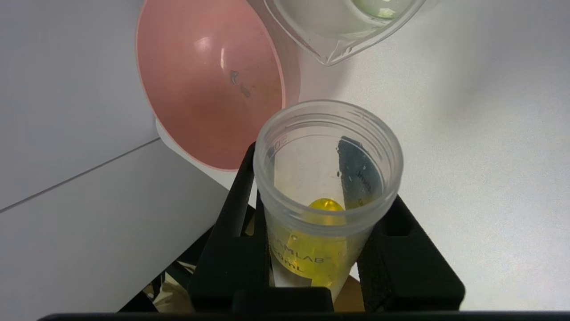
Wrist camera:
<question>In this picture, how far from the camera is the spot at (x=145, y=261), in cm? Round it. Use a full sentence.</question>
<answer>From where the picture was taken, the spot at (x=145, y=261) is about 56 centimeters away.</answer>
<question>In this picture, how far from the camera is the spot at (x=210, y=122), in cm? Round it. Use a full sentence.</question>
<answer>From where the picture was taken, the spot at (x=210, y=122) is about 29 centimeters away.</answer>
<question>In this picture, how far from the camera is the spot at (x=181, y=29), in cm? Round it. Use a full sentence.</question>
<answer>From where the picture was taken, the spot at (x=181, y=29) is about 25 centimeters away.</answer>
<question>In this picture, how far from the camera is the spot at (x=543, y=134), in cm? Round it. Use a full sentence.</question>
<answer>From where the picture was taken, the spot at (x=543, y=134) is about 19 centimeters away.</answer>
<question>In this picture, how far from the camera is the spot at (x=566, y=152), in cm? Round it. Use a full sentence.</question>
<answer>From where the picture was taken, the spot at (x=566, y=152) is about 19 centimeters away.</answer>
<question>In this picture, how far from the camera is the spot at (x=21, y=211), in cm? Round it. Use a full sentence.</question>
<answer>From where the picture was taken, the spot at (x=21, y=211) is about 29 centimeters away.</answer>
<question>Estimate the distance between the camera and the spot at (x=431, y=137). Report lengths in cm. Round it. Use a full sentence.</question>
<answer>From where the picture was taken, the spot at (x=431, y=137) is about 23 centimeters away.</answer>
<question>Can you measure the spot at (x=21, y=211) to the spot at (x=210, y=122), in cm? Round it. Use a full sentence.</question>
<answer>The straight-line distance between the spot at (x=21, y=211) and the spot at (x=210, y=122) is 22 centimeters.</answer>
